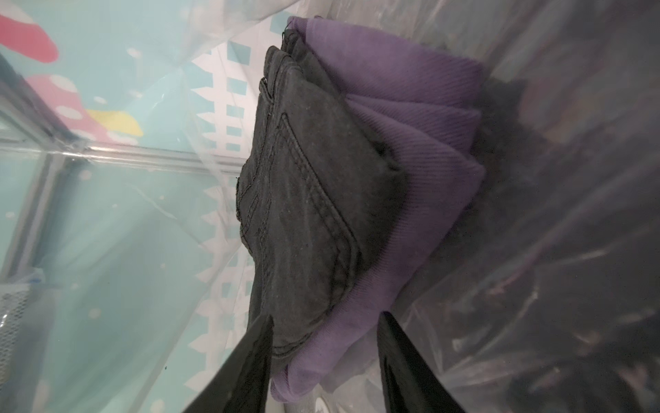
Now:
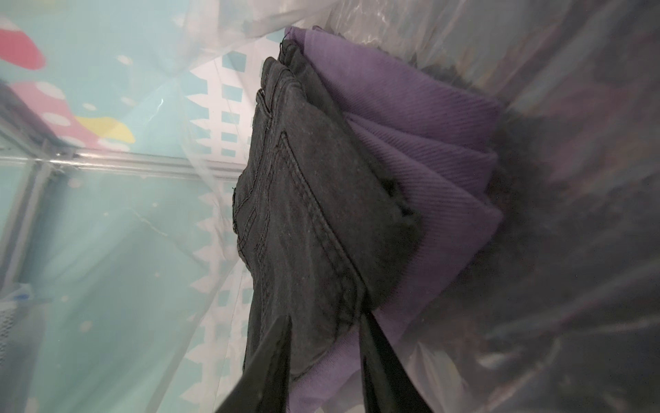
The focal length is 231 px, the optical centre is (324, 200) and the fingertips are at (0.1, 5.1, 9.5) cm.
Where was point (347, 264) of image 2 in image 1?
[342, 227]
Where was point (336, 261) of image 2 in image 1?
[332, 225]
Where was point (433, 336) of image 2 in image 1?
[425, 300]
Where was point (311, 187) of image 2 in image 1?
[309, 160]
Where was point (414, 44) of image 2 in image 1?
[409, 23]
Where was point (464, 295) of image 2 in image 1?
[452, 256]
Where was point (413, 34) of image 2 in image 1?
[408, 14]
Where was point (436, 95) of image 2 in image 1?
[423, 59]
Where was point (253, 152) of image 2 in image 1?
[256, 140]
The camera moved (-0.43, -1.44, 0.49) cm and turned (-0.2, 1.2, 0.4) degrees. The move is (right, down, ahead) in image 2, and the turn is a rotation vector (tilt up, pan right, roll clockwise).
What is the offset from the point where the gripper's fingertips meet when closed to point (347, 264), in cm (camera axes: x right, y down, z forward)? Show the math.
Match in image 1: (342, 227)
Lens distortion: small
Without the rotation = (342, 227) rotated by (0.2, -1.2, -0.4) degrees = (337, 226)
Shift in y = 226 - 264 = -38 px
Pixels from centre = 226 - 200 = 26 px
Depth = (focal length × move down - pixels from centre × move ahead) / shift = (231 × (-1.44) - 26 × 0.49) / (-38) = (-332.64 - 12.74) / (-38) = -345.38 / (-38) = 9.1 cm
Right of the camera = (x - centre x) × depth / focal length = (347 - 324) × 9.1 / 231 = 0.9 cm
Down from the camera = (y - centre y) × depth / focal length = (264 - 200) × 9.1 / 231 = 2.5 cm
From the fingertips = (right, down, depth) - fingertips = (0.9, 2.5, 9.1) - (0.1, 5.1, 9.5) = (0.8, -2.6, -0.4) cm
Between the fingers? no
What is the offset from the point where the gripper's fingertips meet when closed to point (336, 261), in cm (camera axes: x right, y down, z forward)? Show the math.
Match in image 1: (332, 225)
Lens distortion: small, but non-square pixels can throw off triangulation
Depth ≈ 9.4 cm
Right of the camera ≈ 0.5 cm
Down from the camera ≈ 2.3 cm
From the fingertips = (right, down, depth) - fingertips = (0.5, 2.3, 9.4) - (0.1, 5.1, 9.5) = (0.4, -2.8, -0.1) cm
Between the fingers? no
